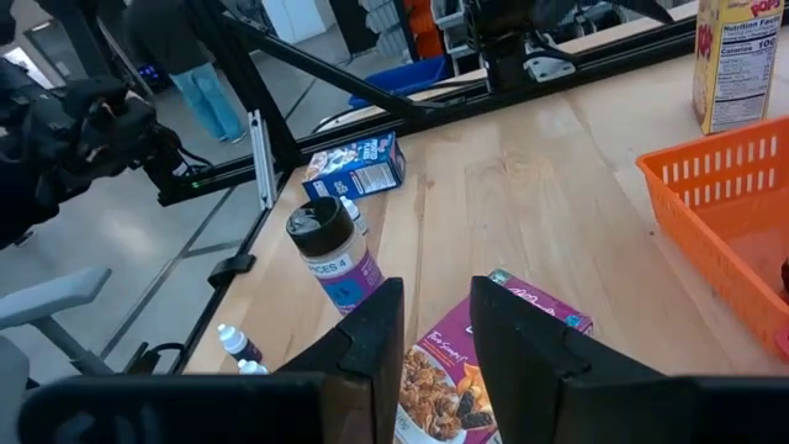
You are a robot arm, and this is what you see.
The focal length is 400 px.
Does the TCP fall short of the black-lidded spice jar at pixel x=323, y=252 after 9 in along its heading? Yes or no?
No
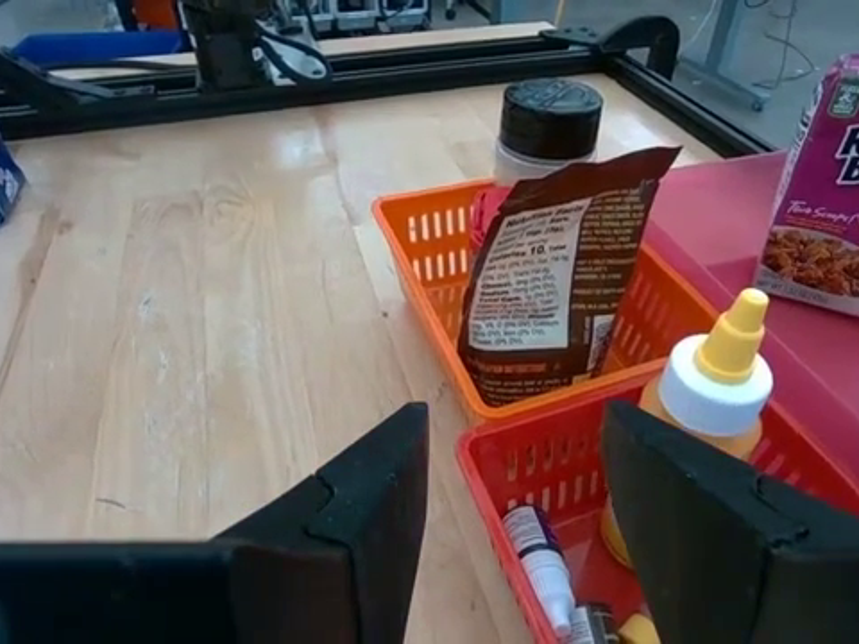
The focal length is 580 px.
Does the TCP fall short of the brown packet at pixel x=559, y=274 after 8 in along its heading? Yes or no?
No
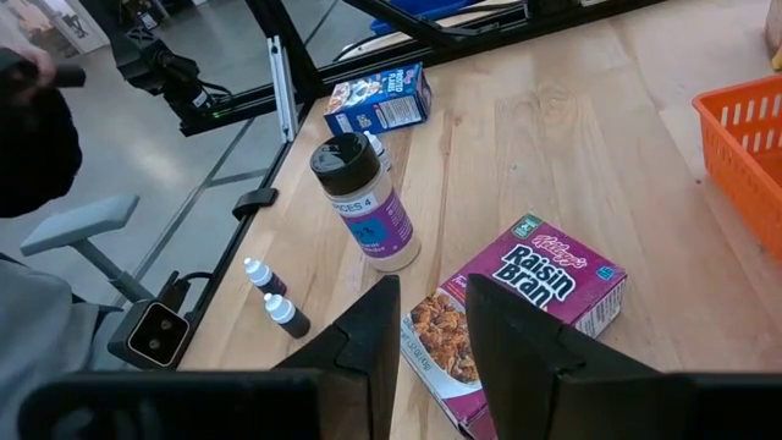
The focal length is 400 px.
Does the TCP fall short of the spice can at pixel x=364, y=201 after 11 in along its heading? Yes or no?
No
